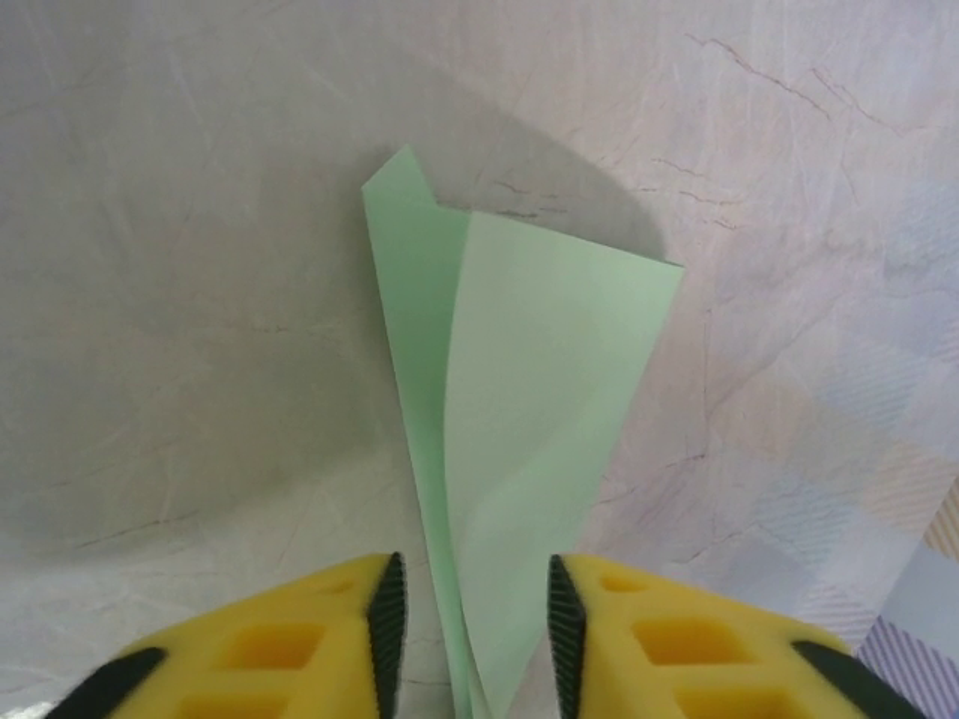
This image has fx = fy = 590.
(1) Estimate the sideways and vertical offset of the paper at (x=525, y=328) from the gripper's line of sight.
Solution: right by 11 mm, up by 24 mm
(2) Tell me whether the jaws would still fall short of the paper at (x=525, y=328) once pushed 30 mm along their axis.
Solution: yes
